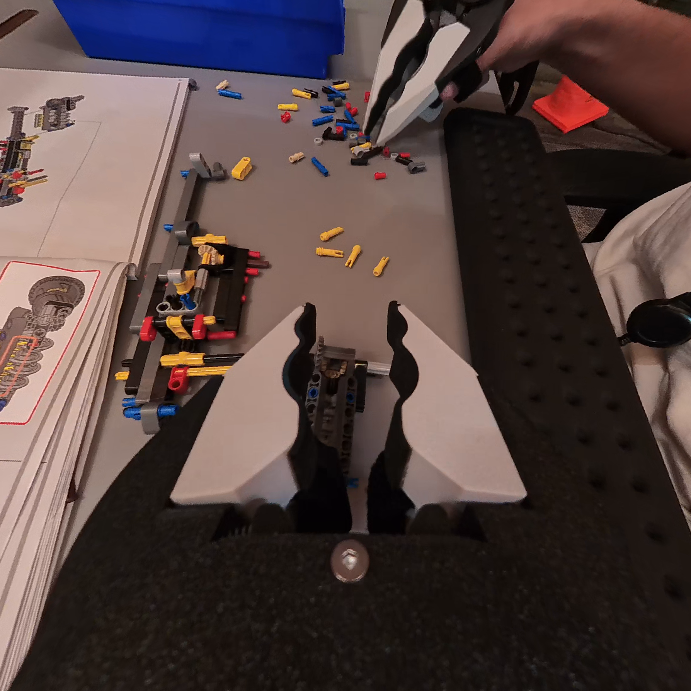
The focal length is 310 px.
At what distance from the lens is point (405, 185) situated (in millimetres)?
289

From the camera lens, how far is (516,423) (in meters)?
0.078

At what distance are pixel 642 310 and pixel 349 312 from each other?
0.189 m

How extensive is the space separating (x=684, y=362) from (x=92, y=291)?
38.2cm

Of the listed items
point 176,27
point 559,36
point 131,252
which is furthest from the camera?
point 176,27

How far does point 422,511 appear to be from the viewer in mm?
60

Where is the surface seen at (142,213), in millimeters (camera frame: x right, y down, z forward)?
(-156, -102, 243)

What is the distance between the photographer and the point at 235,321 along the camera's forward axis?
20.0 cm

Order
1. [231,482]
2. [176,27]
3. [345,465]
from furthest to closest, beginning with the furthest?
[176,27]
[345,465]
[231,482]

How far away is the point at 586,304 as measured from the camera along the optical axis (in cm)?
20.9

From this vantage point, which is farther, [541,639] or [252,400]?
[252,400]

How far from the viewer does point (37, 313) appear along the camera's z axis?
0.191m

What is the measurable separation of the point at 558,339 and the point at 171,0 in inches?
18.37

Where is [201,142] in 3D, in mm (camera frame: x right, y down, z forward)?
(-135, -191, 297)

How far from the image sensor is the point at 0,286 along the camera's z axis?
19.4 centimetres

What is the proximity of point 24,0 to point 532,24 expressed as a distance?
1.989ft

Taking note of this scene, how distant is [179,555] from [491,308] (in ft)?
0.675

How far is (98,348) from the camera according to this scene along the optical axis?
0.600 ft

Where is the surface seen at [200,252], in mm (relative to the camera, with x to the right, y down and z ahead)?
(-103, -66, 226)

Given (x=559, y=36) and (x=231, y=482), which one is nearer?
(x=231, y=482)

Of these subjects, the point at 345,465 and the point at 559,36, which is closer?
the point at 345,465

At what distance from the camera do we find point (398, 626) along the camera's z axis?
4.3 centimetres

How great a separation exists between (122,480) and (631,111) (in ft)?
1.698
